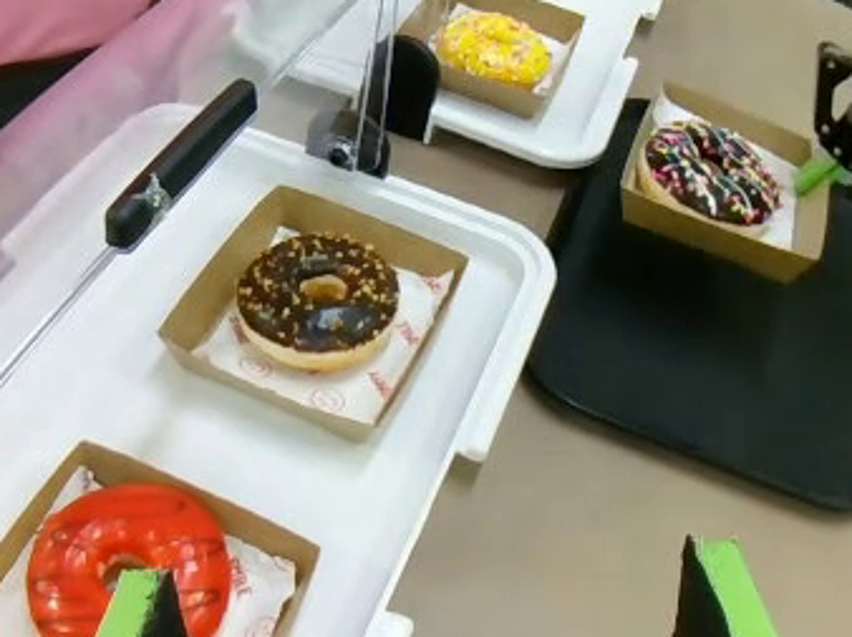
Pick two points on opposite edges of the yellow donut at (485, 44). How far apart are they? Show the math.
True size ~ 9.0 cm
Opposite edges: (443, 34), (551, 59)
Size in pixels = sqrt((551 - 443)**2 + (59 - 34)**2) = 111 px
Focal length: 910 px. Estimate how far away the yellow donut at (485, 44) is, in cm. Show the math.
Depth = focal length * true size / size in pixels = 910 * 9.0 / 111 = 73.8 cm
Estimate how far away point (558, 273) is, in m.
0.58
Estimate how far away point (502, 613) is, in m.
0.43
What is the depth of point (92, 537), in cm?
38.0
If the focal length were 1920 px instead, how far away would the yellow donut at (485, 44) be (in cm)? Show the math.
Depth = focal length * true size / size in pixels = 1920 * 9.0 / 111 = 155.7 cm
